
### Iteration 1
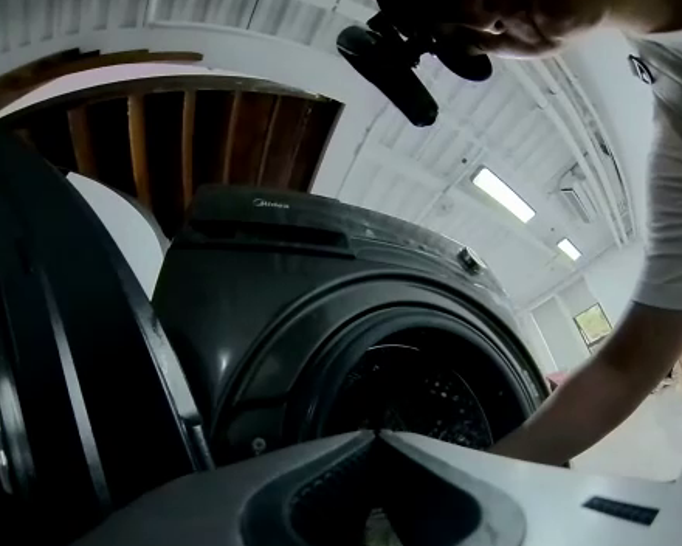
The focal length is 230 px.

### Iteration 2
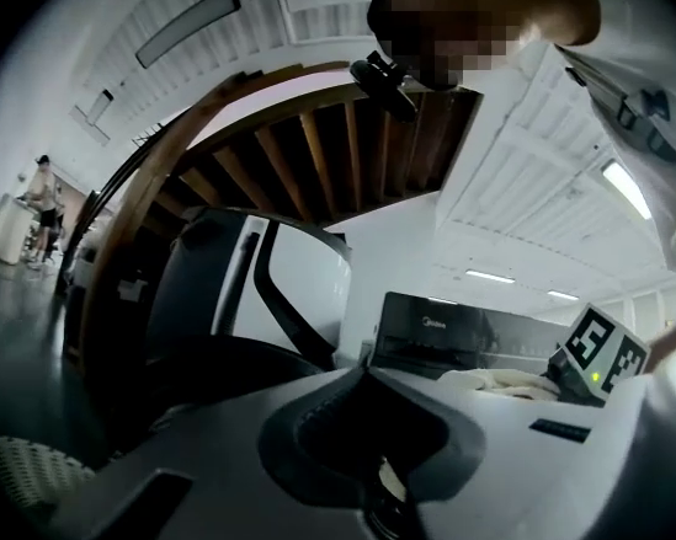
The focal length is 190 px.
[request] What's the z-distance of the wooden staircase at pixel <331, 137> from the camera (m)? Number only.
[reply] 1.162
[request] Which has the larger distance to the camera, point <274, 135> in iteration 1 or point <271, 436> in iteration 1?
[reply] point <274, 135> in iteration 1
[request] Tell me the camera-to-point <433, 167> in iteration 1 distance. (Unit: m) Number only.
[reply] 2.119
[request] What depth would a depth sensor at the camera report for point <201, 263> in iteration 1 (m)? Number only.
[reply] 0.218
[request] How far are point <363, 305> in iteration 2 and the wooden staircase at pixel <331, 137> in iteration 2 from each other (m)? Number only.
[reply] 1.371
